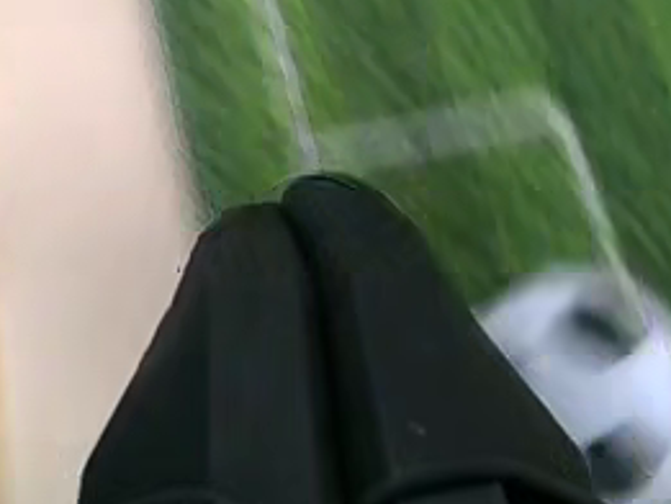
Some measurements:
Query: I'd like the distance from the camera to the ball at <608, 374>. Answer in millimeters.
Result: about 106 mm
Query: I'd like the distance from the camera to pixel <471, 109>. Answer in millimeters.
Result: about 126 mm
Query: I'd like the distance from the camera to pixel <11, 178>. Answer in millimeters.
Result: about 122 mm
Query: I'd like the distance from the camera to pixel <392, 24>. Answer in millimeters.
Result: about 129 mm
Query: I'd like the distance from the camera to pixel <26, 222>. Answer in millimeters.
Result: about 120 mm
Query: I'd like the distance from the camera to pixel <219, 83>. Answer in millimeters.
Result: about 126 mm
